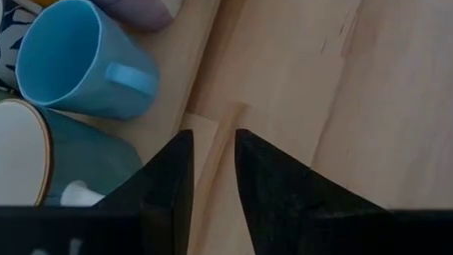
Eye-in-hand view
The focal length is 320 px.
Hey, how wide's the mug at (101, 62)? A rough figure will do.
Somewhere near 8 centimetres.
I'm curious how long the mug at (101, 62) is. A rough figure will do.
Roughly 11 centimetres.
